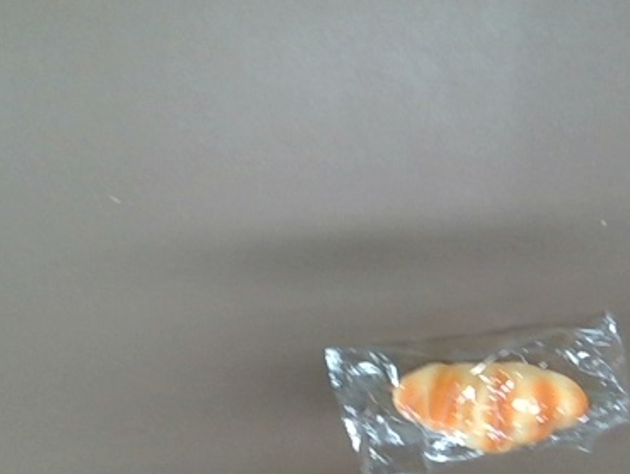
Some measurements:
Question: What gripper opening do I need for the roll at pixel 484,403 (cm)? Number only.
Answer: 6.2

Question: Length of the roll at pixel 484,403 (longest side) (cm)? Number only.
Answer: 13.0

